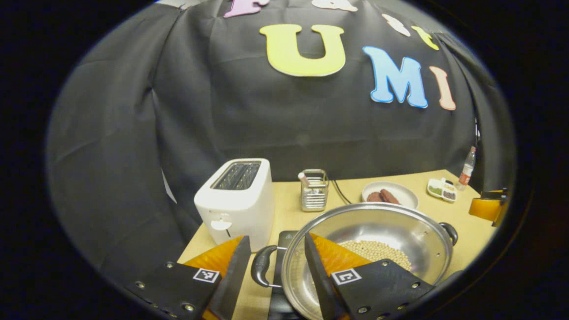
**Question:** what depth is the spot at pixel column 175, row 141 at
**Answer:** 55.2 cm

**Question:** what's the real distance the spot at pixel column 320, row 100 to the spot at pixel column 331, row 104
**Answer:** 4.4 cm

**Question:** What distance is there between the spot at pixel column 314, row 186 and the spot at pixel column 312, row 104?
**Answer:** 32.2 cm

